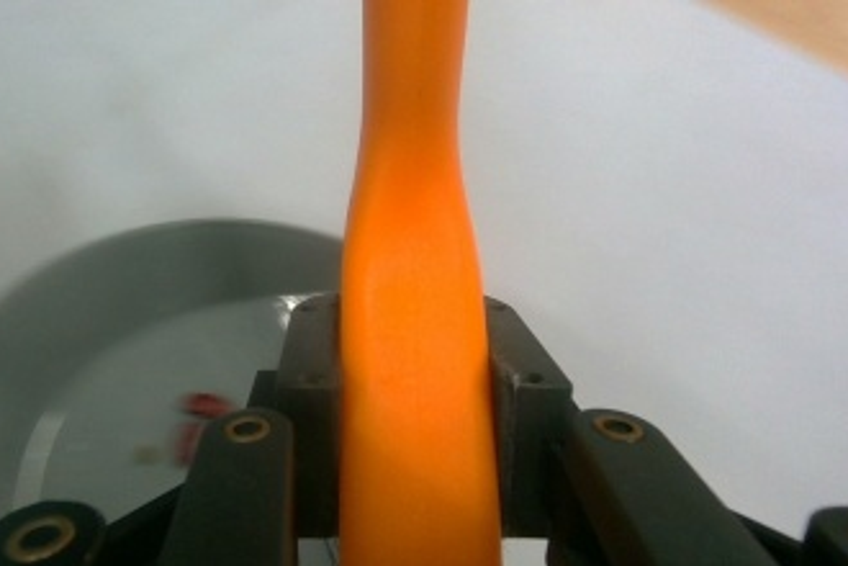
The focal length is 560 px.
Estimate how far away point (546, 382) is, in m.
0.076
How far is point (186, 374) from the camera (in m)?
0.206
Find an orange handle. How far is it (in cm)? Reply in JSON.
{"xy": [420, 526], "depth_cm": 7.3}
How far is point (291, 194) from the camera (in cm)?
23.7
